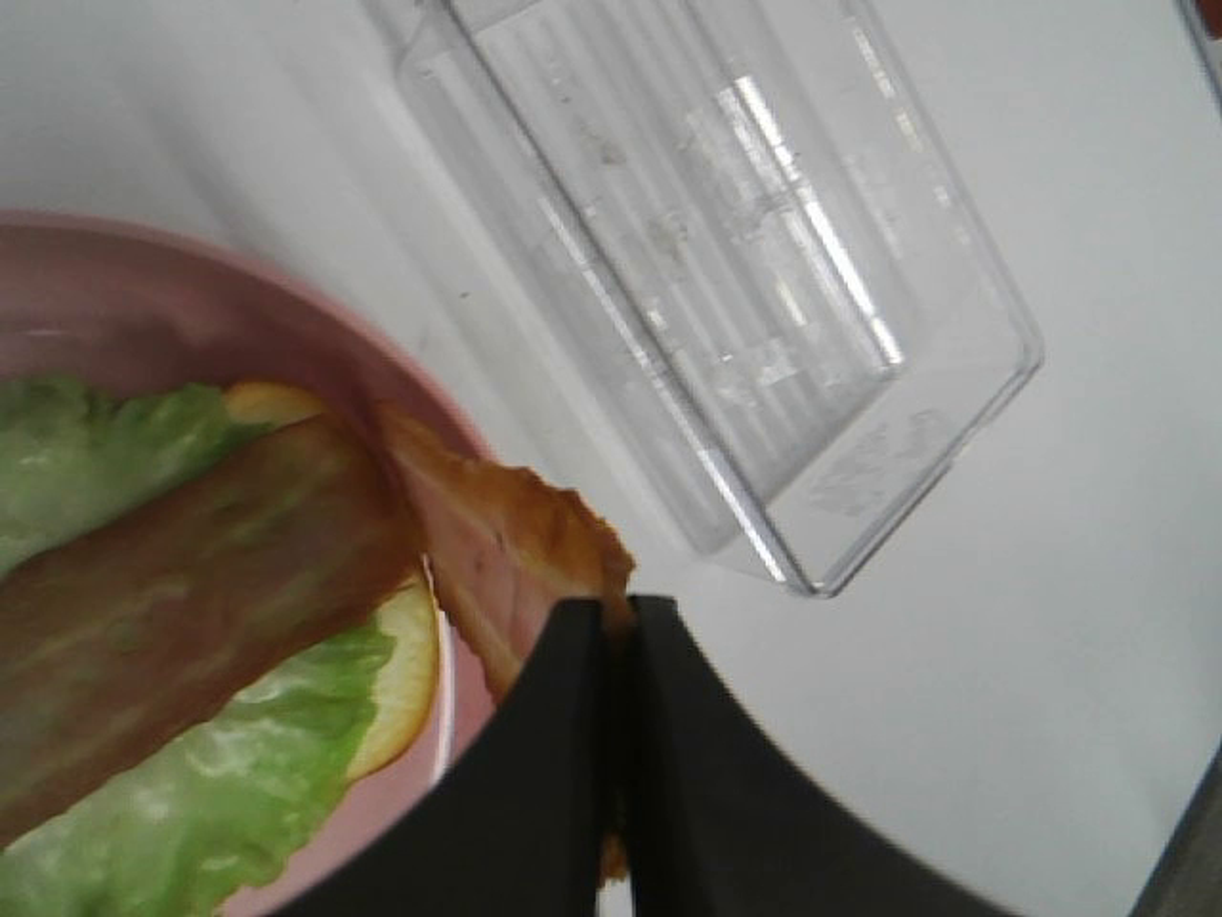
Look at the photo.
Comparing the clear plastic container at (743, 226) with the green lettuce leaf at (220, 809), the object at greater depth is the clear plastic container.
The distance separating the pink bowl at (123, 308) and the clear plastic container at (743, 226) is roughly 19.2cm.
